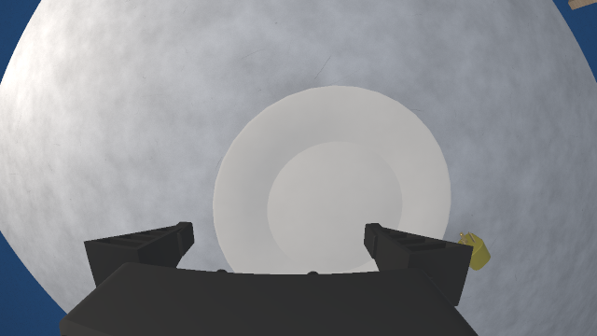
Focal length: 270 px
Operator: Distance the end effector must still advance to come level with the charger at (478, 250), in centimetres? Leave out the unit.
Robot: 8.8
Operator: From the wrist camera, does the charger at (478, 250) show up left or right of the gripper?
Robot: right
